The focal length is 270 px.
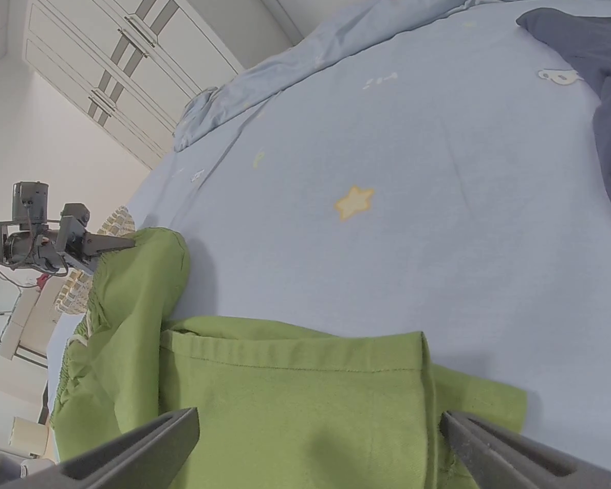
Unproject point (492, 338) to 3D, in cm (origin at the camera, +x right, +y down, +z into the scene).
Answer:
(8.2, 3.8, 9.6)

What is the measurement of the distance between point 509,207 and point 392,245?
0.238ft

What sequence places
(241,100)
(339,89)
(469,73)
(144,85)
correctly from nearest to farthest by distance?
(469,73) → (339,89) → (241,100) → (144,85)

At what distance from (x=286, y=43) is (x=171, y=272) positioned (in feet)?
5.444

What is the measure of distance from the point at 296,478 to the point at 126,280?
0.869 ft

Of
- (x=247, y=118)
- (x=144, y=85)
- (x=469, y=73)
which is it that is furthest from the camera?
(x=144, y=85)

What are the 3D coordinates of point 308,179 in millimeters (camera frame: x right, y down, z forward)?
(2, -64, 263)

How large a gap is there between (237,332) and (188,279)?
16.1cm

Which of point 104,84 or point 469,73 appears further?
point 104,84

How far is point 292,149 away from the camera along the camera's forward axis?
13.02 inches

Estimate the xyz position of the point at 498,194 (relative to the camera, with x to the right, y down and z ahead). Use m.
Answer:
(0.114, -0.033, 0.138)

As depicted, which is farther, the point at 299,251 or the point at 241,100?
the point at 241,100

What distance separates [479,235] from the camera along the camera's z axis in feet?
0.426

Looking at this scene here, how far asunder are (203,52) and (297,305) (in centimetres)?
146.6

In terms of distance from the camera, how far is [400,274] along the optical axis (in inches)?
5.65

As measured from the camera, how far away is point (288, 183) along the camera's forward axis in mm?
280

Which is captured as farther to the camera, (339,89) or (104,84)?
(104,84)

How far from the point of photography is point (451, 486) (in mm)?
62

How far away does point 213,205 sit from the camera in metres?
0.368

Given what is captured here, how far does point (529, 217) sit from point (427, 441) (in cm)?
12.6

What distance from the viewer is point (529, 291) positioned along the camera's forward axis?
9.8cm

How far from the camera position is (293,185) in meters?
0.272

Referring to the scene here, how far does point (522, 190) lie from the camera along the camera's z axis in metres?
0.129
